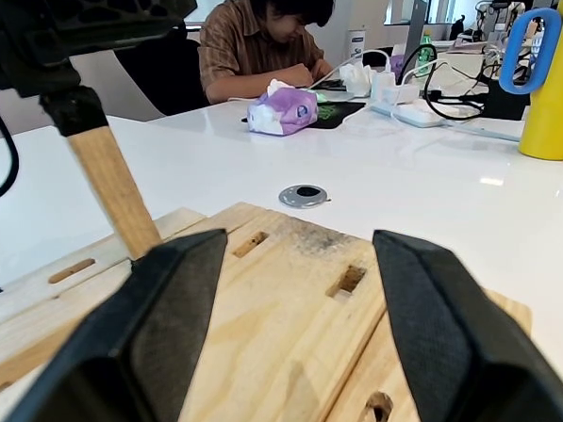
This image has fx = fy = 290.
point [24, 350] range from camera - 165 millimeters
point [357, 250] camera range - 210 millimeters
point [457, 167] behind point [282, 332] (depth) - 239 millimeters
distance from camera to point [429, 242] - 79 millimeters
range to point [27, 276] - 220 millimeters
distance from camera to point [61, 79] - 156 millimeters
